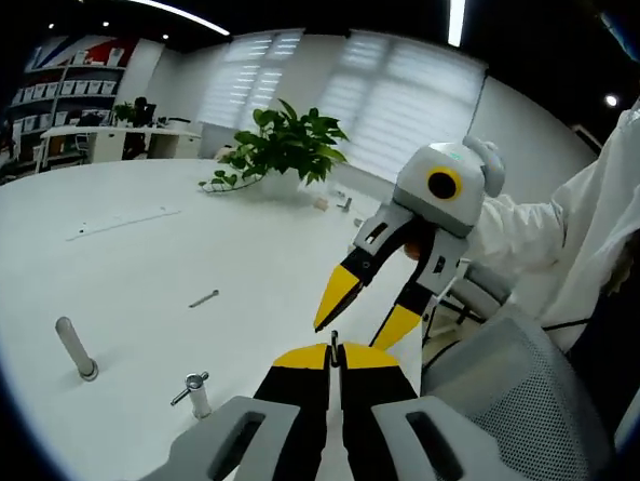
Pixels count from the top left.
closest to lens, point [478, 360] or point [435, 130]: Point [478, 360]
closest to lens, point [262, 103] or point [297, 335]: Point [297, 335]
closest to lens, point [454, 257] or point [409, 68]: Point [454, 257]
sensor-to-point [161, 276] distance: 26.8 centimetres
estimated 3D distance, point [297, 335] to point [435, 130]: 242.7 centimetres
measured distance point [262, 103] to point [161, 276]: 317.0 centimetres
